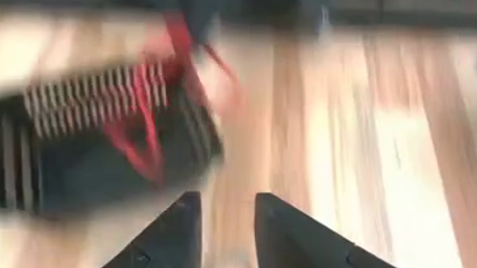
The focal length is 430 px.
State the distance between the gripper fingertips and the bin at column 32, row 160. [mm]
257mm
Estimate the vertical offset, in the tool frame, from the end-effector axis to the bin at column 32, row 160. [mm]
78mm down
